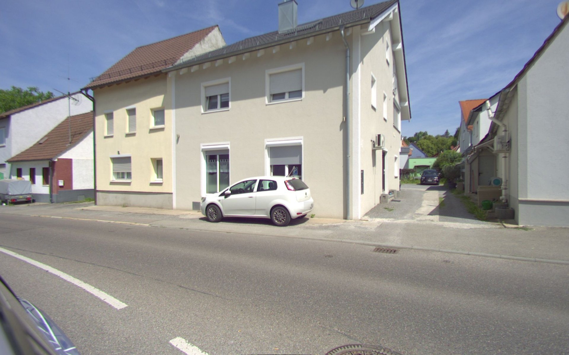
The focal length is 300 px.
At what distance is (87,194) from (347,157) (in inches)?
735

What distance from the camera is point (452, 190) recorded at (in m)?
19.1

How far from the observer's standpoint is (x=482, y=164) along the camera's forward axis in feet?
52.7

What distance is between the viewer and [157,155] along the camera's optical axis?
553 inches

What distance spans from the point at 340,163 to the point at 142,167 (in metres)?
9.98

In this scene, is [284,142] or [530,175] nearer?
[530,175]

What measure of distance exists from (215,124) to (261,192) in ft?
15.4

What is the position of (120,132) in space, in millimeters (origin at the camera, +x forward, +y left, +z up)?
(15381, 8317, 2213)

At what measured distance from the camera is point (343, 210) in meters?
9.78

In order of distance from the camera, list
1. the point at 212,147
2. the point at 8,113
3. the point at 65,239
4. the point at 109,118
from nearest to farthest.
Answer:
1. the point at 65,239
2. the point at 212,147
3. the point at 109,118
4. the point at 8,113

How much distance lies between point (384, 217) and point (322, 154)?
9.26 feet

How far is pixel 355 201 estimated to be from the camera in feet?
31.4

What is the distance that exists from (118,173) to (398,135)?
55.3ft

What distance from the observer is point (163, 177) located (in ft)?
45.5

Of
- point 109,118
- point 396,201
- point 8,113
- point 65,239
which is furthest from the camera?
point 8,113

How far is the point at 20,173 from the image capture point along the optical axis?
21469mm

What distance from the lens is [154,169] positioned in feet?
47.6

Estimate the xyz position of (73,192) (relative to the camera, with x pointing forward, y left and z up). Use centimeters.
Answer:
(1942, 1360, -102)

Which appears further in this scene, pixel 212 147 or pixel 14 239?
pixel 212 147

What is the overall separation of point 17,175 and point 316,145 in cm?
2311

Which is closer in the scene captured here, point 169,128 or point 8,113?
point 169,128

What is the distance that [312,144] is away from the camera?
10.3m

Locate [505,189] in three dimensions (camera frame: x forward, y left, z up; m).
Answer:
(10.38, -7.92, -0.46)
